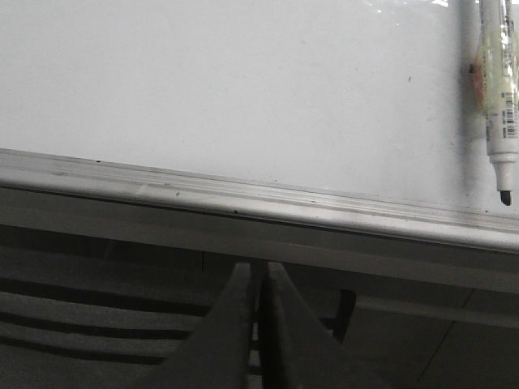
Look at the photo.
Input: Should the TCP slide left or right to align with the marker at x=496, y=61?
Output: right
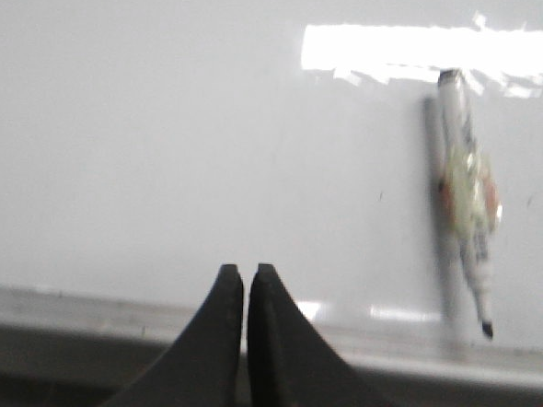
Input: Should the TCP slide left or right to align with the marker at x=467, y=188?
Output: right
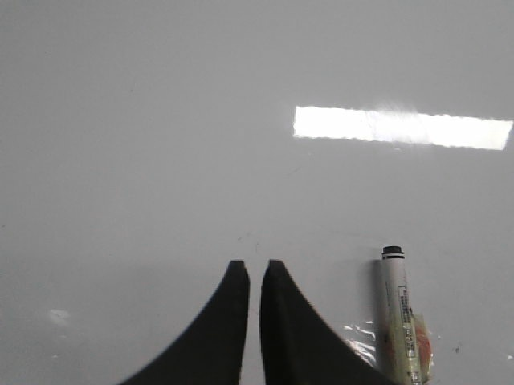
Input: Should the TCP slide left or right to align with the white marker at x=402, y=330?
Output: right
